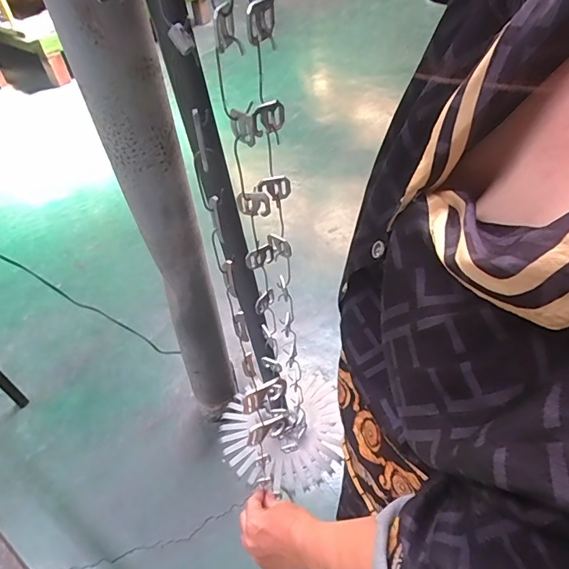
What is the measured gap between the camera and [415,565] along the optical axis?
10.08 inches

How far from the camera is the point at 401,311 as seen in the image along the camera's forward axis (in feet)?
0.839

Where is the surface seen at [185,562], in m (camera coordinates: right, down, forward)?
(-0.235, 0.659, 1.029)

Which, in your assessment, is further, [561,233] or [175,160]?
[175,160]

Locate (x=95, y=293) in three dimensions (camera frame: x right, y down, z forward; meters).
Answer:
(-0.707, 0.033, 1.621)

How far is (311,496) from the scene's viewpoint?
2.021ft

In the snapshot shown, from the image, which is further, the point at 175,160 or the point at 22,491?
the point at 22,491

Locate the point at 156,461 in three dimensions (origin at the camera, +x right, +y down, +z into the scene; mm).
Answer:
(-348, 482, 1182)

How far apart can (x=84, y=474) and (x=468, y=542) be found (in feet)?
3.964

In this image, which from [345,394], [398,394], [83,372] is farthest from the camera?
[83,372]

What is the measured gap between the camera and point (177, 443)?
3.960 feet

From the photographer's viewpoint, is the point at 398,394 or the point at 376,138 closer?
the point at 398,394

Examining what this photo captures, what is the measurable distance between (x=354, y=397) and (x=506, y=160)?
0.962ft

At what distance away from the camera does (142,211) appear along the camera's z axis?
69.3 cm

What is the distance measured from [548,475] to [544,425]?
1.6 cm

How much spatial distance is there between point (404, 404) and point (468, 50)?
20.2cm

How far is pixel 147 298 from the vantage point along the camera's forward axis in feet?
5.268

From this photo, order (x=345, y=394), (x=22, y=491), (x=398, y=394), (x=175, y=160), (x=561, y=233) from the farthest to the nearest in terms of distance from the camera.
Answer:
(x=22, y=491)
(x=175, y=160)
(x=345, y=394)
(x=398, y=394)
(x=561, y=233)

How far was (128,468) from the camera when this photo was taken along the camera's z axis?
1184mm

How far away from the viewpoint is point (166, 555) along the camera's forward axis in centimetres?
103.6

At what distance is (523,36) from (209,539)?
1.175 meters

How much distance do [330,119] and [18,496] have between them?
7.704ft

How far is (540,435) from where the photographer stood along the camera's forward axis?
0.484 ft
